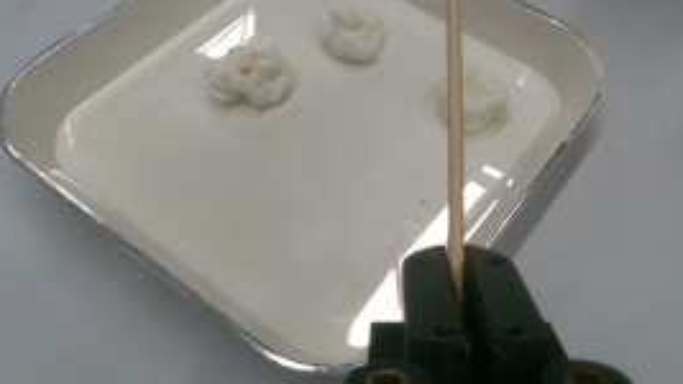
(1) Tell me how far it is between the shallow white tray at <274, 203> and the dough ball at <249, 72>. Roughly is fine.
Solution: 5 cm
(2) Give me the range from the camera to the shallow white tray at <274, 203>. Roughly is fine.
Solution: 17 cm
(3) What is the length of the dough ball at <249, 72> at its widest or tallest, whichever is longer? Roughly is fine.
Solution: 3 cm
